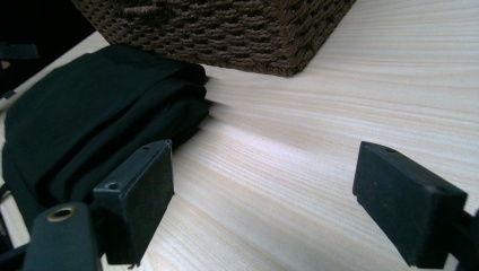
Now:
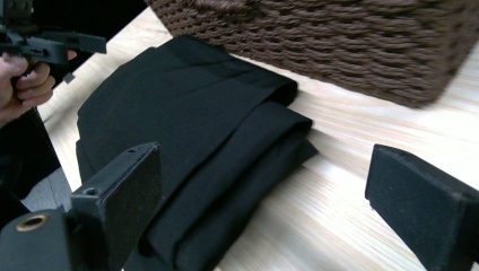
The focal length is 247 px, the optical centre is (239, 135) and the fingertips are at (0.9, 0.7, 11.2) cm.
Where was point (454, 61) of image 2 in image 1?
[305, 37]
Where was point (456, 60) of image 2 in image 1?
[307, 36]
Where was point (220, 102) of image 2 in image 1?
[134, 83]
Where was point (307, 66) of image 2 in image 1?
[213, 55]
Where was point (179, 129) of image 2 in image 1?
[95, 107]
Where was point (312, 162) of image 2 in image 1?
[209, 125]
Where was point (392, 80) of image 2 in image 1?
[266, 54]
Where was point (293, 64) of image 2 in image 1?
[204, 56]
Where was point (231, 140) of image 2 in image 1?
[133, 106]
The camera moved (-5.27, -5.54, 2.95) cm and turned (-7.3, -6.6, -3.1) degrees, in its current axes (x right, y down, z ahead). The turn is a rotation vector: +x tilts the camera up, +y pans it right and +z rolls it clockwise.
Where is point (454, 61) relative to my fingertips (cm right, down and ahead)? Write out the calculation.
In image 1: (305, 37)
Lens distortion: small
Corrected for the turn = (305, 37) rotated by (7.3, 6.6, 3.1) degrees = (349, -2)
Parallax in x = 349 − 454 = -105 px
Pixels from centre = 349 − 239 = 110 px
Depth = (focal length × move right − pixels from centre × move ahead) / parallax = (247 × (-5.27) − 110 × 2.95) / (-105) = (-1301.69 − 324.5) / (-105) = -1626.19 / (-105) = 15.5 cm
Right of the camera ≈ 13.7 cm
Down from the camera ≈ -4.7 cm
From the fingertips = (right, down, depth) − fingertips = (13.7, -4.7, 15.5) − (0.9, 0.7, 11.2) = (12.8, -5.4, 4.3) cm
Between the fingers? no
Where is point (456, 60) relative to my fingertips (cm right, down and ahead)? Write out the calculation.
In image 1: (307, 36)
Lens distortion: small
Corrected for the turn = (307, 36) rotated by (7.3, 6.6, 3.1) degrees = (351, -3)
Parallax in x = 351 − 456 = -105 px
Pixels from centre = 351 − 239 = 112 px
Depth = (focal length × move right − pixels from centre × move ahead) / parallax = (247 × (-5.27) − 112 × 2.95) / (-105) = (-1301.69 − 330.4) / (-105) = -1632.09 / (-105) = 15.5 cm
Right of the camera ≈ 13.8 cm
Down from the camera ≈ -4.8 cm
From the fingertips = (right, down, depth) − fingertips = (13.8, -4.8, 15.5) − (0.9, 0.7, 11.2) = (12.9, -5.5, 4.3) cm
Between the fingers? no
